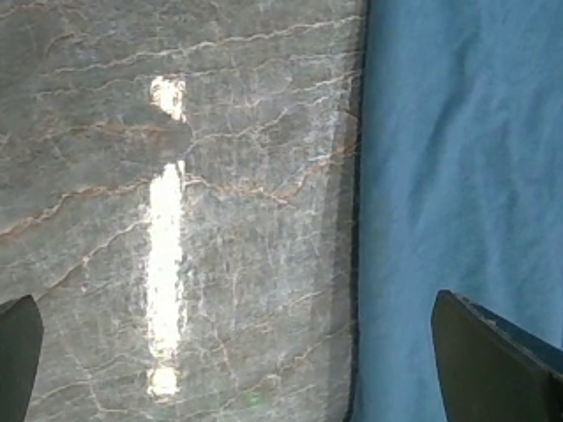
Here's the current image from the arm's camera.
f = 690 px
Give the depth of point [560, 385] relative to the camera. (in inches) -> approximately 3.7 in
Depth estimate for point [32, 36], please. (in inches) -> approximately 7.1 in
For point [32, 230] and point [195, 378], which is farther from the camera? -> point [195, 378]
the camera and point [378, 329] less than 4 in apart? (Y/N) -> N
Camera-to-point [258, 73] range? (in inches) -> approximately 8.4 in
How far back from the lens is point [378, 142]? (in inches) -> approximately 9.2 in
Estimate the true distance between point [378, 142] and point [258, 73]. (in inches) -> approximately 1.9 in
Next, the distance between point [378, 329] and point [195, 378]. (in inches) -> approximately 2.7 in
